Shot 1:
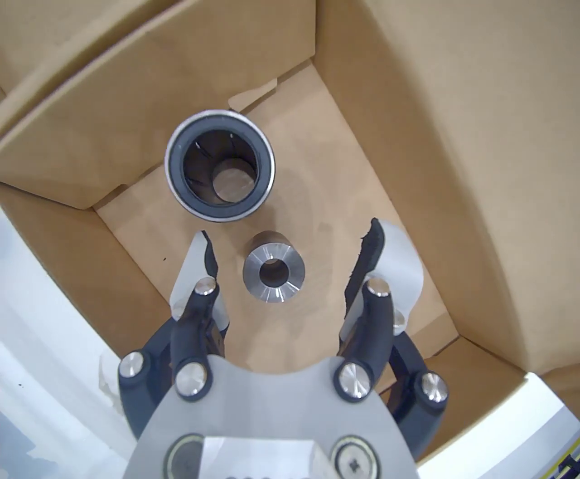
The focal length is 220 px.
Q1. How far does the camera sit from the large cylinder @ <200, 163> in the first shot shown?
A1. 12.1 cm

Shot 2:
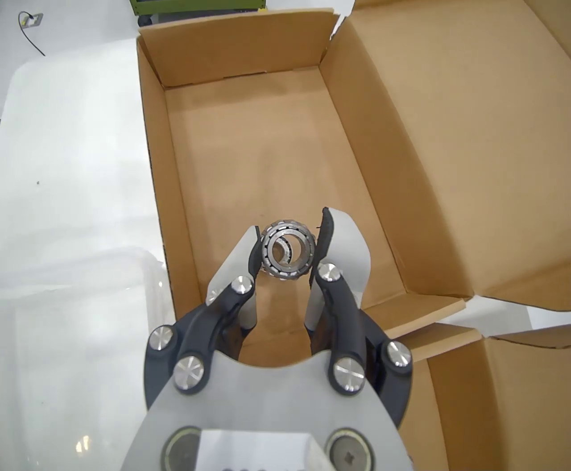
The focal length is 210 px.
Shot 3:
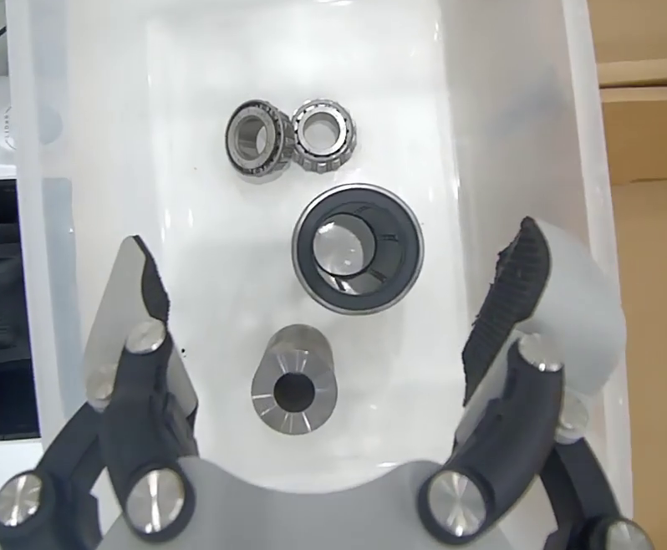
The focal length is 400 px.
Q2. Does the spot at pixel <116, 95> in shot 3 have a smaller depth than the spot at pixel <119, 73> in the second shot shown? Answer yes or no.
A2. yes

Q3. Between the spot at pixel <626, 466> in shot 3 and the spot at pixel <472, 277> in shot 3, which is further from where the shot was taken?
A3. the spot at pixel <472, 277> in shot 3

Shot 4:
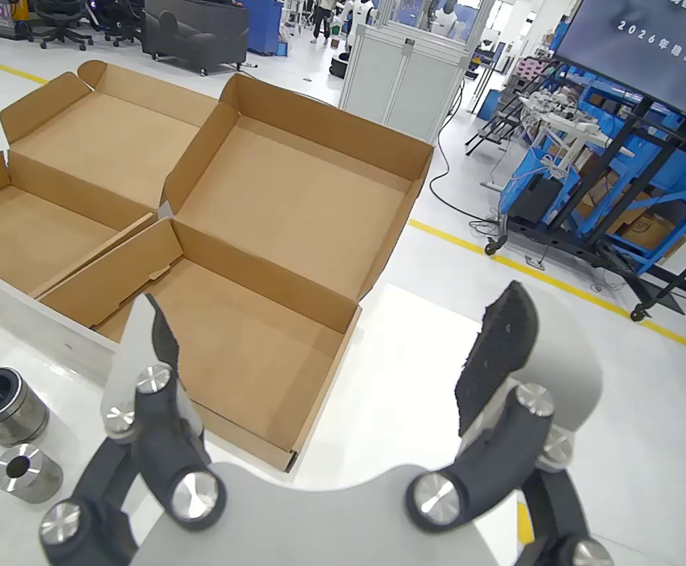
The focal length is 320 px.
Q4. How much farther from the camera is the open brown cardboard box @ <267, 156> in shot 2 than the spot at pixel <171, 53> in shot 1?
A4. 13.3 cm

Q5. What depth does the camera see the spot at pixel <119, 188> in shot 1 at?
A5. 15.9 cm

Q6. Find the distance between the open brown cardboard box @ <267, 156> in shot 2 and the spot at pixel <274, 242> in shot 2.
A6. 14.2 cm

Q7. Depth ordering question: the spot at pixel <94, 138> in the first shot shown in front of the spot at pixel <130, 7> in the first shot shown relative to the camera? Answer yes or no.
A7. no

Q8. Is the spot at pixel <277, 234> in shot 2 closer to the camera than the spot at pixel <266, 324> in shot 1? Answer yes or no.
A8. yes

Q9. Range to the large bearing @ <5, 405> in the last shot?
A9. 24.8 cm

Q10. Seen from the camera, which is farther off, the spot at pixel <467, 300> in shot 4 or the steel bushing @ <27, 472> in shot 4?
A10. the spot at pixel <467, 300> in shot 4

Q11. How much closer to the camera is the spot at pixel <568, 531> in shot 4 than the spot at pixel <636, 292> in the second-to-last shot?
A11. 15.5 cm

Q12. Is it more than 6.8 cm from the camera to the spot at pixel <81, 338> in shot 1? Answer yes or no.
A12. yes

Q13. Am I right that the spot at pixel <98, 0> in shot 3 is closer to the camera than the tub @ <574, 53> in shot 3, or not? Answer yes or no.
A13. no

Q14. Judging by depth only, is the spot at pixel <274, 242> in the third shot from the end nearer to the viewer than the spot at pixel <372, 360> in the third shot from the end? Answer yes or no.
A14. no

